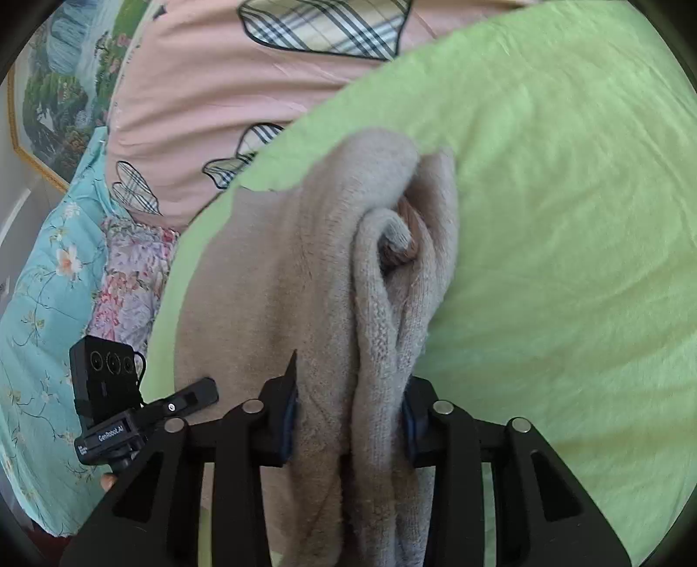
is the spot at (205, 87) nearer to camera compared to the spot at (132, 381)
No
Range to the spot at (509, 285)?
10.9 centimetres
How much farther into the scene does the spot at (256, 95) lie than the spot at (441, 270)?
17.7 centimetres
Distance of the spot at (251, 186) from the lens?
36.4 centimetres
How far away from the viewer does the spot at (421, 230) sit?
11.4 centimetres
